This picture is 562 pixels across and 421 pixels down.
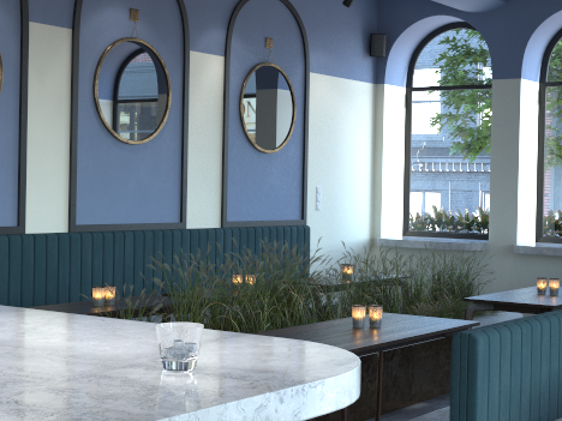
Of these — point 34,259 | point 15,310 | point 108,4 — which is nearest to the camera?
point 15,310

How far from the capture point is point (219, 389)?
2252 millimetres

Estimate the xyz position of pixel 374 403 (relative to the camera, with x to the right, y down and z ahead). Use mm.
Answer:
(618, 1282, 7046)

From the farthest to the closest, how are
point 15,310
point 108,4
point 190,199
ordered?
point 190,199 > point 108,4 > point 15,310

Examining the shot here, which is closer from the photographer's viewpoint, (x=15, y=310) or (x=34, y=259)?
(x=15, y=310)

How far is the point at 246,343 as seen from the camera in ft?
9.54

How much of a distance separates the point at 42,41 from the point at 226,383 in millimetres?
6039

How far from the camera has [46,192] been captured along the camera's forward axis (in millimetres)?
7988

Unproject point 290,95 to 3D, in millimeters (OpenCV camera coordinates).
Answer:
(90, -1120, 10353)

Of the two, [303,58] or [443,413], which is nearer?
[443,413]

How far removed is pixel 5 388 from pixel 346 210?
9.09 metres

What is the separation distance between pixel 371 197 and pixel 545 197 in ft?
6.21

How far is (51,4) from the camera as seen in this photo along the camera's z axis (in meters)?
7.96

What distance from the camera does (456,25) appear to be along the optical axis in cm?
1158

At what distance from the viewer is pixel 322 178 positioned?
35.7 feet

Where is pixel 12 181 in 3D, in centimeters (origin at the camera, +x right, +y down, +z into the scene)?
(-190, -21, 774)

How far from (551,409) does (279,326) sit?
94.9 inches

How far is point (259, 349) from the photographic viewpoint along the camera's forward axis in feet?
9.19

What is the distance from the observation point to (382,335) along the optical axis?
18.4ft

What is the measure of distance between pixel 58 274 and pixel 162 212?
1.26 m

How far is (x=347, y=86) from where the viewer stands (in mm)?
11191

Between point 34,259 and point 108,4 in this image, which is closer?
point 34,259

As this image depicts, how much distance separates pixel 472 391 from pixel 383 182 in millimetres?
7451
